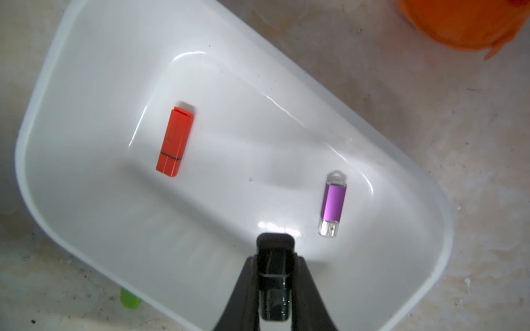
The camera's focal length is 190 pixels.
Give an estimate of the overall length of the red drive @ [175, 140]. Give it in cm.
5.5 cm

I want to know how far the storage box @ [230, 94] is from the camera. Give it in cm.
15.3 cm

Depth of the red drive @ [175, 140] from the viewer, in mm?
156 mm

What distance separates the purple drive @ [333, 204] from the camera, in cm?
16.1 cm

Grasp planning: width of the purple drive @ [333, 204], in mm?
18 mm

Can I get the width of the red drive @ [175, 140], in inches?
0.7 in

